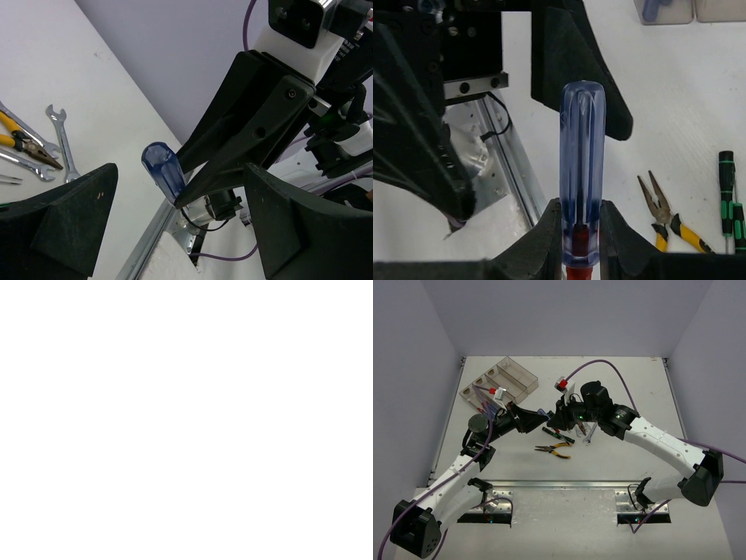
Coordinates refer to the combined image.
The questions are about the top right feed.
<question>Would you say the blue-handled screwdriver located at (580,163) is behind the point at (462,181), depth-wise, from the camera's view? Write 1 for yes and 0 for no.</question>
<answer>1</answer>
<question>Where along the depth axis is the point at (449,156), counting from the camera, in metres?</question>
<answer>approximately 0.10 m</answer>
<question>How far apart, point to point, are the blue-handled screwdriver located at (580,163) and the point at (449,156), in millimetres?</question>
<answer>approximately 50 mm</answer>
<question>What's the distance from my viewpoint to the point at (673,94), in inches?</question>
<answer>approximately 16 in</answer>
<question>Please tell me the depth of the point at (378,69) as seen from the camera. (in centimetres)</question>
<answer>approximately 10 cm</answer>
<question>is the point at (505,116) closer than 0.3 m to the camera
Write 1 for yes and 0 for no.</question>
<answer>0</answer>
